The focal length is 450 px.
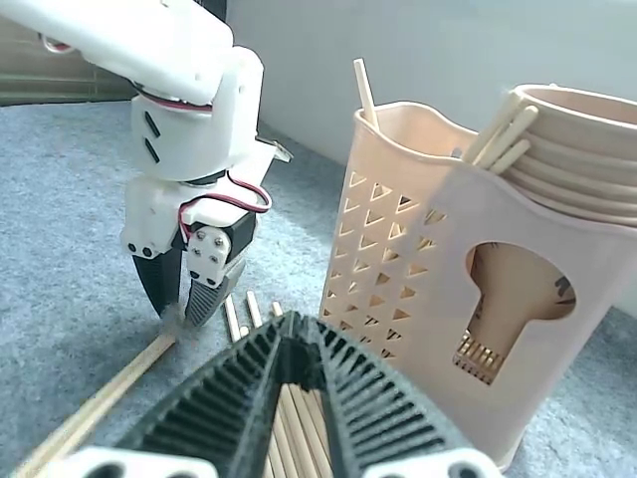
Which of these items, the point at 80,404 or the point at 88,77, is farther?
the point at 88,77

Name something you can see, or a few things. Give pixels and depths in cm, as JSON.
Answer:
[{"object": "paper cup", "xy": [513, 289], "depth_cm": 20.9}]

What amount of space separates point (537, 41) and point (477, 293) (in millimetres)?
323

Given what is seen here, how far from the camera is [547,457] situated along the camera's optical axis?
0.266 metres

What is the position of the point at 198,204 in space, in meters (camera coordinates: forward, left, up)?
(0.233, 0.068, 0.018)

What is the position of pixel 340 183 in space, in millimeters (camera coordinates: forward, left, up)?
(559, -13, 69)

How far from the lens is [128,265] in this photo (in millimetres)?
340

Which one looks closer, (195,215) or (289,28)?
(195,215)

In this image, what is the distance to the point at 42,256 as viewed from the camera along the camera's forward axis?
1.083 ft

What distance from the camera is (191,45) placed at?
19.0cm

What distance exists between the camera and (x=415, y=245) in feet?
0.741

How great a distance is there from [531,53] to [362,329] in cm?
33.1

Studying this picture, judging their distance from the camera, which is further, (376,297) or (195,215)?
(376,297)

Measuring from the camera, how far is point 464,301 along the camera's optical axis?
0.724 ft

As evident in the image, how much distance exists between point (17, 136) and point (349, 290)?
446mm

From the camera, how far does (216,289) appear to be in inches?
10.07

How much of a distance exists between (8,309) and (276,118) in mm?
487

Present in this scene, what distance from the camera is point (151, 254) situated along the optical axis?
25.2cm
